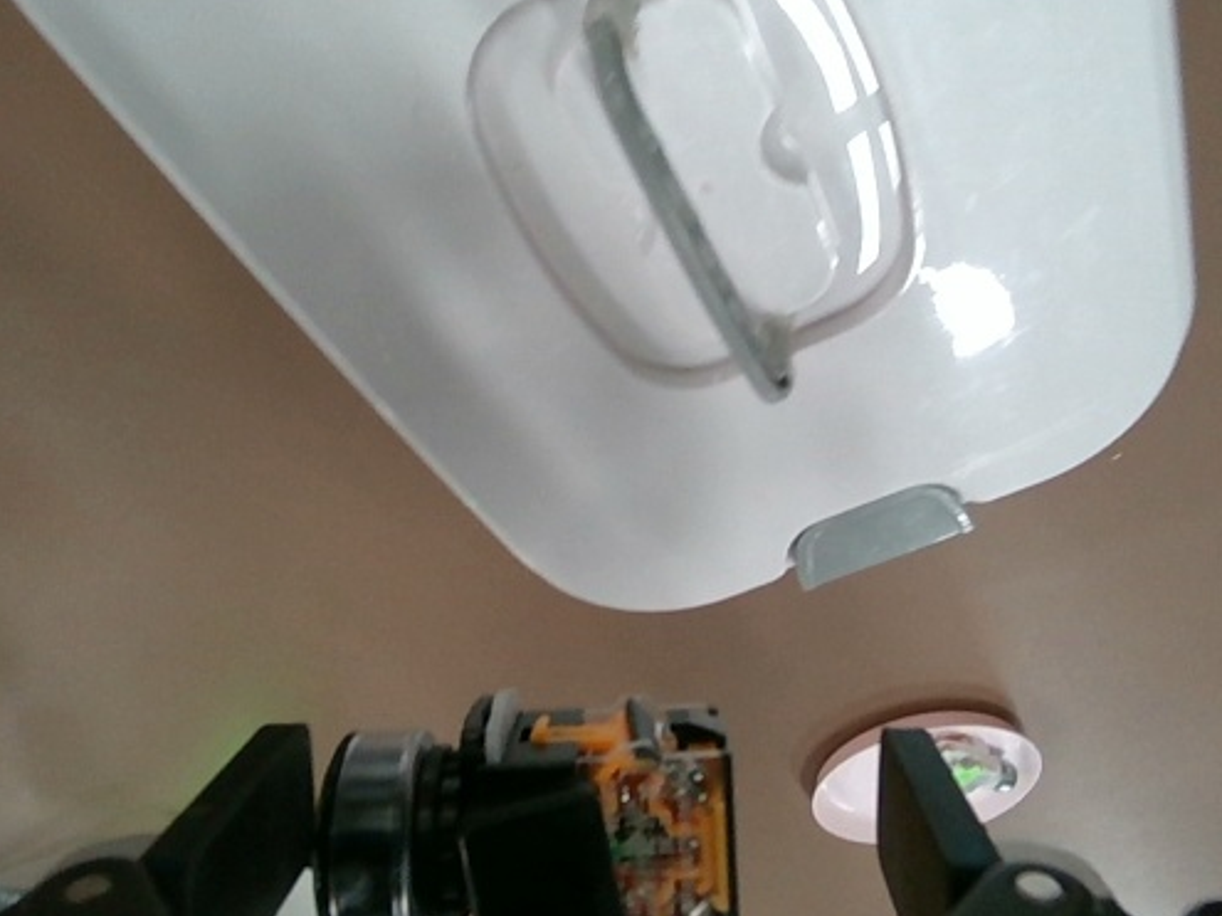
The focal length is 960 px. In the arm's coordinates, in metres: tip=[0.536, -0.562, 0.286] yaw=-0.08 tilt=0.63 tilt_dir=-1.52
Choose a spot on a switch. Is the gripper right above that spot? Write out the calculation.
Switch: pixel (662, 818)
Where the gripper would land: (597, 779)
Error right in the picture ≈ 0.012 m
Error up in the picture ≈ -0.006 m
Picture right, in the arm's axes = (cos(yaw), sin(yaw)) = (cos(-0.08), sin(-0.08)) = (0.997, -0.080)
Picture up, in the arm's axes = (-sin(yaw), cos(yaw)) = (0.080, 0.997)
Move = error right × picture right + error up × picture up = 0.012 × (0.997, -0.080) + (-0.006) × (0.080, 0.997) = (0.011, -0.007) m
Target = tip + move = (0.536, -0.562) + (0.011, -0.007) = (0.547, -0.569) m
Distance to move = √(0.011² + (-0.007)²) = 0.013 m
Lined up (within 0.02 m)? 0.013 < 0.02, so yes
